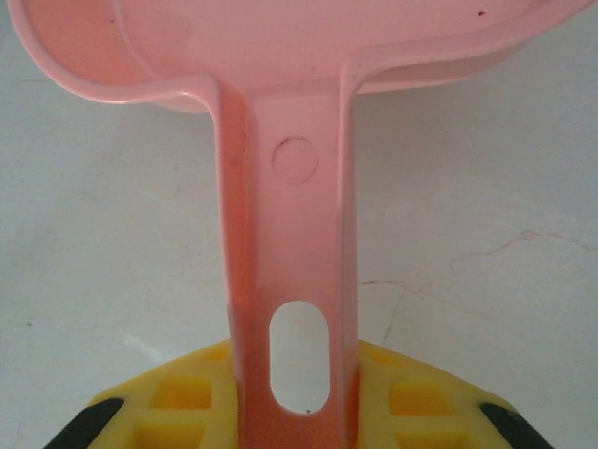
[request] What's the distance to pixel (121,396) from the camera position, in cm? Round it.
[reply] 6 cm
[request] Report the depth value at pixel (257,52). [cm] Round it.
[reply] 11 cm
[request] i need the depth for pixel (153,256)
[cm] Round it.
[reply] 16 cm
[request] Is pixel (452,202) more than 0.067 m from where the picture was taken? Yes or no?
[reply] yes
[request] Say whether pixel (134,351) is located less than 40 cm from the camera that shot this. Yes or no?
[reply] yes
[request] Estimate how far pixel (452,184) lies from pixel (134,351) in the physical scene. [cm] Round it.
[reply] 15 cm
